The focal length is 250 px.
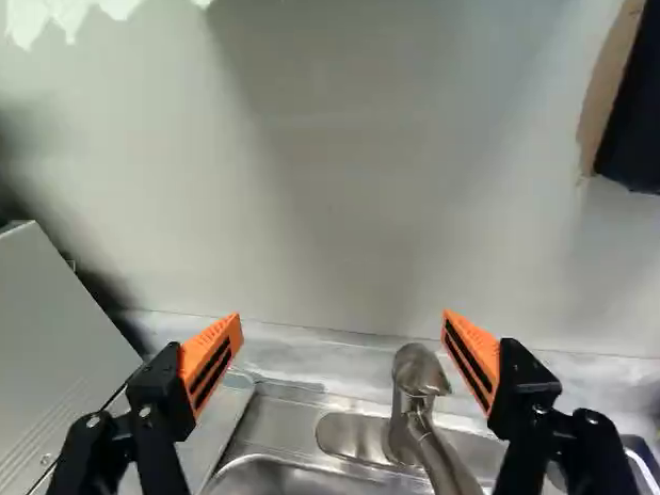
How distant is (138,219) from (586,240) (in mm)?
562

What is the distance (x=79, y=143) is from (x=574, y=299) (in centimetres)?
64.4

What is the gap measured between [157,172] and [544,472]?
0.422 m

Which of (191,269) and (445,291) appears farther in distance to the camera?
(191,269)

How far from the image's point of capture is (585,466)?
79 mm

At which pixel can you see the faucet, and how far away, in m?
[419, 403], 0.246 m

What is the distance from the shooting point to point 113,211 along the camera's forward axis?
1.267 feet

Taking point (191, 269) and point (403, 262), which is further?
point (191, 269)

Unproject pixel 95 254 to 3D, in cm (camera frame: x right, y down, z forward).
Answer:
(-40.5, 1.3, 44.9)

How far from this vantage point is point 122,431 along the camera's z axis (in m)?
0.101

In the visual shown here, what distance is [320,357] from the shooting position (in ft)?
1.344

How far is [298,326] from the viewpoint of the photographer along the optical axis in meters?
0.423

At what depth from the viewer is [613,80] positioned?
18.7 centimetres

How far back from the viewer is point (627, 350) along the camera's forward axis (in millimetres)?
299

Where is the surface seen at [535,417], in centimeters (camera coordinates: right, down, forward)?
(8.2, 6.8, 9.3)

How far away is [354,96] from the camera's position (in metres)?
0.240

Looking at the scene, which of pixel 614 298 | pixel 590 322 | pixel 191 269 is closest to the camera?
pixel 614 298

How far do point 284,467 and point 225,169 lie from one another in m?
0.407
